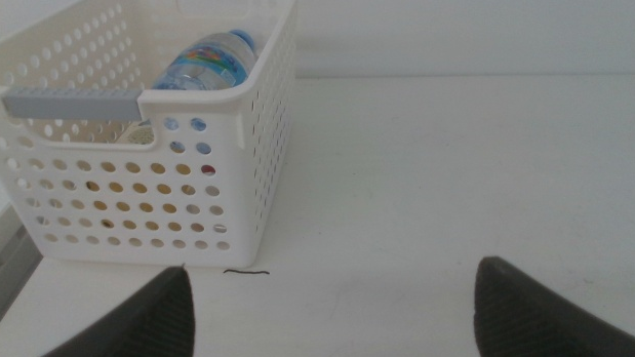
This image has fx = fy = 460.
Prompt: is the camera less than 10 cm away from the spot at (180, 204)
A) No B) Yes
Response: A

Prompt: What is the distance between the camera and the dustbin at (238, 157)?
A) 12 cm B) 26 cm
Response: B

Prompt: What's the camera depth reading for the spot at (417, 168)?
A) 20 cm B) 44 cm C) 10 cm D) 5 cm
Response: B

